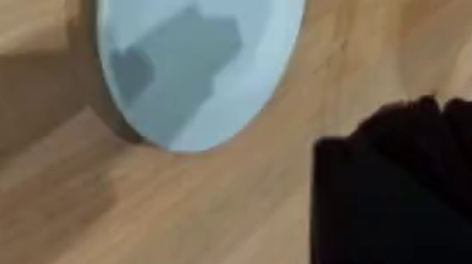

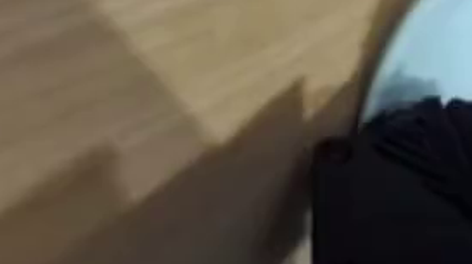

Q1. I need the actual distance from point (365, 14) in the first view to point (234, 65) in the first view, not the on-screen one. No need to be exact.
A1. approx. 13 centimetres

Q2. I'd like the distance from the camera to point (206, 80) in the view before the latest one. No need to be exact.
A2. approx. 24 centimetres

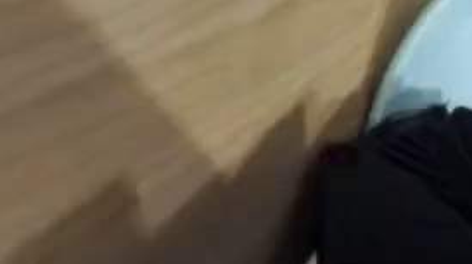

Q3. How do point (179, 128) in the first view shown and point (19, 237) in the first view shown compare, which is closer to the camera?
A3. point (19, 237) in the first view shown

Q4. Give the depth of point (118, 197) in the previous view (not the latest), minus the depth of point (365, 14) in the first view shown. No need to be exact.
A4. -24 centimetres

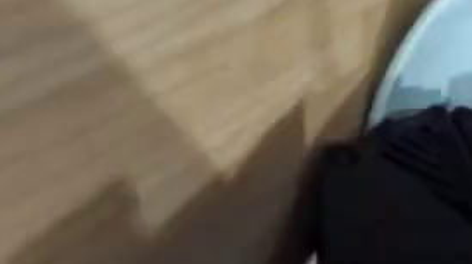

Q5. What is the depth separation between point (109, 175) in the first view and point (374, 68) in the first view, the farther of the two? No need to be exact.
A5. approx. 16 centimetres

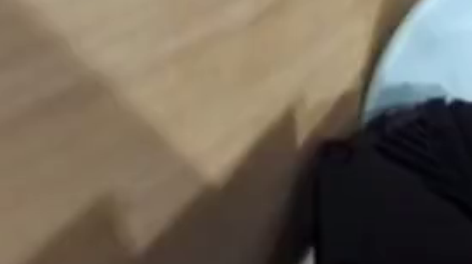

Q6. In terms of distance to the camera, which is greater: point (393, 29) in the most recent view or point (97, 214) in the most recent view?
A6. point (393, 29) in the most recent view

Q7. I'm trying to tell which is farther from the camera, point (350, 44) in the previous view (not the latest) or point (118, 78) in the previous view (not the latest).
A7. point (350, 44) in the previous view (not the latest)

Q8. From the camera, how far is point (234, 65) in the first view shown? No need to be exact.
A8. approx. 25 centimetres

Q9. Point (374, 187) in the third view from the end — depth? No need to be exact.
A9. approx. 14 centimetres

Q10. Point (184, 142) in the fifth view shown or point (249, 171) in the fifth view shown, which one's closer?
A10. point (184, 142) in the fifth view shown

